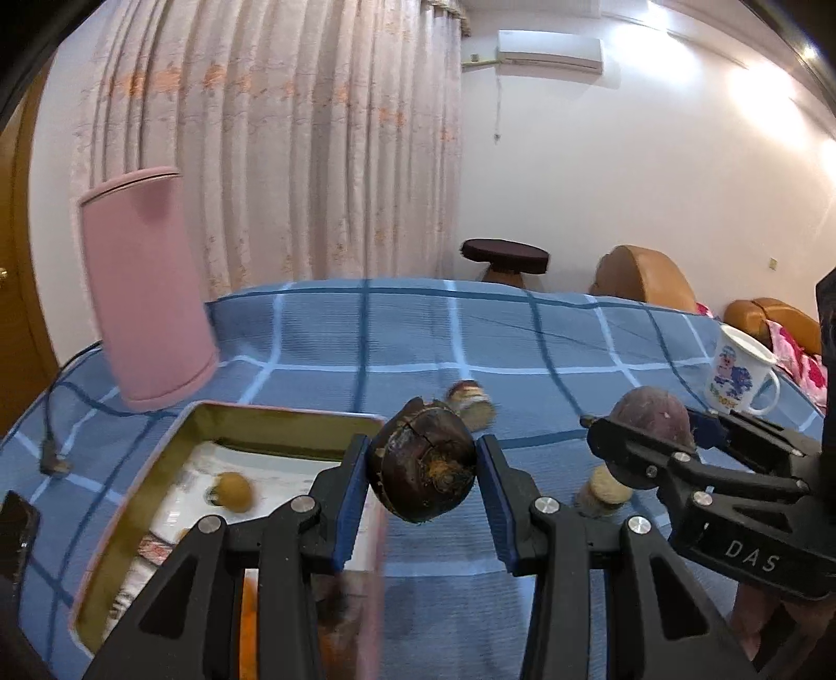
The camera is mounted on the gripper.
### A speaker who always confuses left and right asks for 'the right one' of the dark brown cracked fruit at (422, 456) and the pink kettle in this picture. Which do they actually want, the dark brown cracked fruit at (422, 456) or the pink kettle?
the pink kettle

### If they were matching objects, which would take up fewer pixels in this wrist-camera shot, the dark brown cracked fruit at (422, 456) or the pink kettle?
the pink kettle

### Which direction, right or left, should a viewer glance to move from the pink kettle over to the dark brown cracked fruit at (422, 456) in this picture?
right

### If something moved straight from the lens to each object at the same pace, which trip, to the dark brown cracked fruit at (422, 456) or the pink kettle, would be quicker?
the dark brown cracked fruit

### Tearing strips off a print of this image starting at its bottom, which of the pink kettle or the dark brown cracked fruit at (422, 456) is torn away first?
the dark brown cracked fruit

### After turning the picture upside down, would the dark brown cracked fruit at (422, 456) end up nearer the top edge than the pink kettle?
yes

